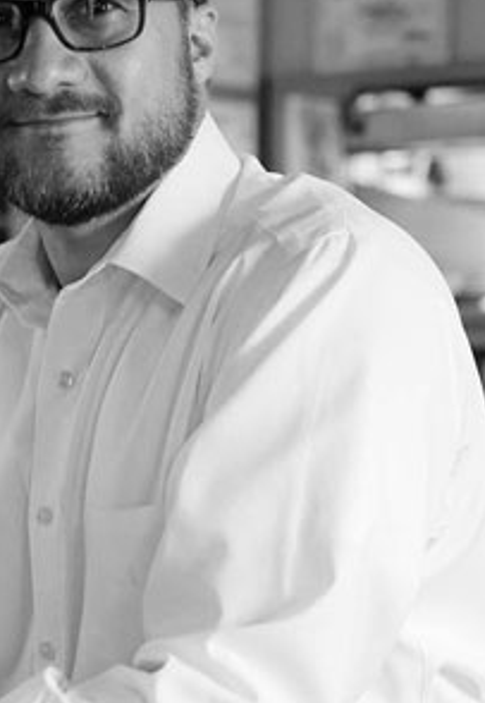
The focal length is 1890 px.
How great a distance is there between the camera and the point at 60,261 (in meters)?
1.68

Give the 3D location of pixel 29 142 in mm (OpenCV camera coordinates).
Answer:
(-172, -169, 1524)

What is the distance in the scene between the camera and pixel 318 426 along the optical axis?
1.27 meters

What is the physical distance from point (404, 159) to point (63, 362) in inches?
78.3

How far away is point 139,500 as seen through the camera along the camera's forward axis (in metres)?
1.46

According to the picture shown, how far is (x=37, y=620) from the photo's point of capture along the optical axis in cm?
153

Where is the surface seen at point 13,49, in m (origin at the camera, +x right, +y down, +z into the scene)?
(-0.18, -0.24, 1.51)

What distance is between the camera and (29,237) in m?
1.71

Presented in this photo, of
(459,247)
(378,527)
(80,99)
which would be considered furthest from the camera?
(459,247)

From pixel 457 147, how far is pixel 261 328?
2.13 metres

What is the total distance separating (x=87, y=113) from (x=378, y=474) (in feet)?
1.43

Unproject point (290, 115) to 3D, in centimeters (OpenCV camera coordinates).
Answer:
(9, -45, 362)

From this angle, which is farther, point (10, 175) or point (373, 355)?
point (10, 175)

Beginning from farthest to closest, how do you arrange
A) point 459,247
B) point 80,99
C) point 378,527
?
point 459,247 > point 80,99 > point 378,527

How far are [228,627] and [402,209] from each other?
7.34 ft

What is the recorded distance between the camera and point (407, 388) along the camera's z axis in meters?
1.32

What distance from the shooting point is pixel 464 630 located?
1.45 meters

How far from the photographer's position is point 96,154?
1.54m

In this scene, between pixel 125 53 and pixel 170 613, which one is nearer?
pixel 170 613

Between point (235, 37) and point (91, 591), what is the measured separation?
7.54 feet

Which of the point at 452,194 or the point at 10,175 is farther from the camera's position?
the point at 452,194

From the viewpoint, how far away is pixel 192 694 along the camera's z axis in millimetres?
1174
